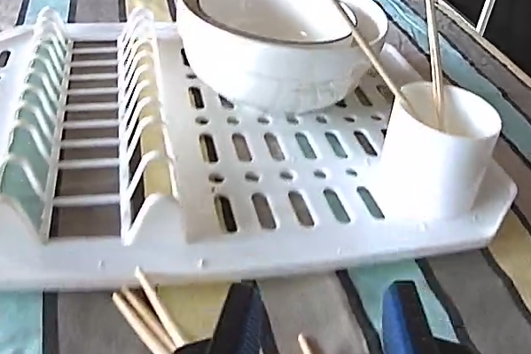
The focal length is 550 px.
In this photo, the way the white bowl seen at <264, 58> must go, left or right, to reach the white cup is right.
Vertical direction in the photo, the white drying rack seen at <72, 153> to the white bowl seen at <264, 58>: up.
compared to the white cup, the white drying rack seen at <72, 153> is more to the left in this shot.
Sliding the white bowl seen at <264, 58> over to the white cup would move it in the image in this vertical direction: down.
